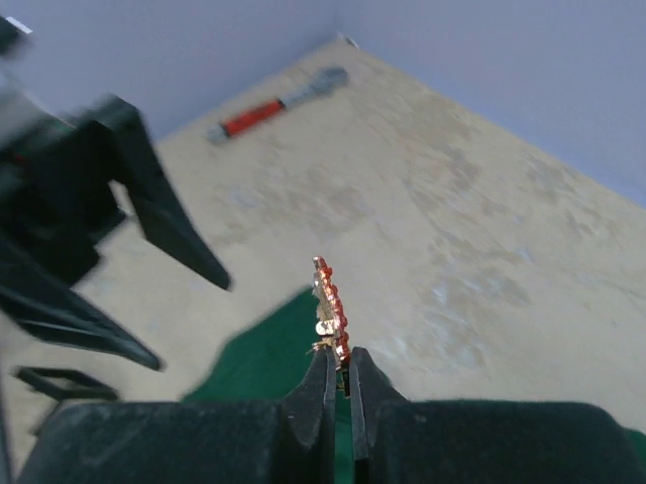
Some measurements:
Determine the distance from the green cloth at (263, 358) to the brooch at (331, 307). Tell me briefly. Just about 339 millimeters.
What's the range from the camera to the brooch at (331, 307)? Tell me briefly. It's 138 millimeters away.
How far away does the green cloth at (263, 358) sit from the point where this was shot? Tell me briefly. About 455 millimeters from the camera.
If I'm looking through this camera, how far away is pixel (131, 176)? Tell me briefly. The depth is 245 millimeters.
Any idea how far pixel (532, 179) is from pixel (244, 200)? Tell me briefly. Close to 378 millimeters.
